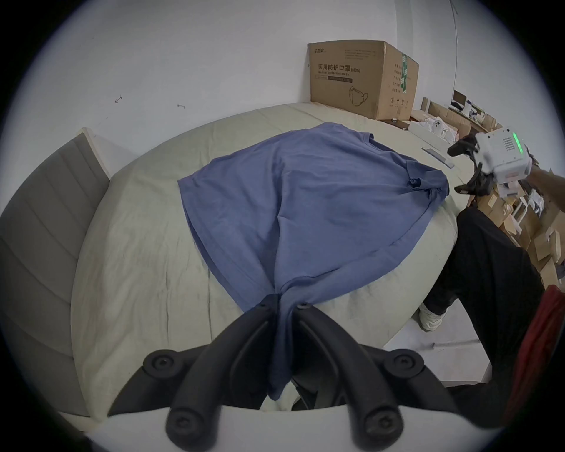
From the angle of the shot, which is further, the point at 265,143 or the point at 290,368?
the point at 265,143

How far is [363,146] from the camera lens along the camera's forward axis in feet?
1.43

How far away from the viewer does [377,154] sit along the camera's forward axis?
38.9 centimetres

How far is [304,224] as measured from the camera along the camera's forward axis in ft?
0.82

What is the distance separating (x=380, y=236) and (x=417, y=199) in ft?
0.54

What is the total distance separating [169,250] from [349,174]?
1.281 ft

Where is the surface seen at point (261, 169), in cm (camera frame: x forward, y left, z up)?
(37.1, 4.8, 13.3)

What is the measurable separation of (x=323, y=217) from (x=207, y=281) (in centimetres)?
20.1

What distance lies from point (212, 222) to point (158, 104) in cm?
91.0

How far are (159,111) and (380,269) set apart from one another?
1.15 m

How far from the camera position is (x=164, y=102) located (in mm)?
592

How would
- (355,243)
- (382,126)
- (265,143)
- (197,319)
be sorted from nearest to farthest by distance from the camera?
(197,319), (355,243), (265,143), (382,126)

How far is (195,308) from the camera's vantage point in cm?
19.0

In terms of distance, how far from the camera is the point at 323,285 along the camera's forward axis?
0.603ft

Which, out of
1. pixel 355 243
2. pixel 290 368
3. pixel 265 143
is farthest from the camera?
pixel 265 143

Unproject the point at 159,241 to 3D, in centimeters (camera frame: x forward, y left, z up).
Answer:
(27.0, 24.1, -2.9)

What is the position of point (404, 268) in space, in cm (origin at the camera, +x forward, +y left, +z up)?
(20.1, -18.1, -6.2)

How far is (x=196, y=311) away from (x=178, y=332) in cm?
4.2

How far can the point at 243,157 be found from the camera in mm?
417

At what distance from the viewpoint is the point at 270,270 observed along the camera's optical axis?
0.684 ft

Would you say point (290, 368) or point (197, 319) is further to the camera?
point (197, 319)

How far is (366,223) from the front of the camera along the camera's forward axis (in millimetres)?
247

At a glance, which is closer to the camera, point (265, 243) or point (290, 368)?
point (290, 368)
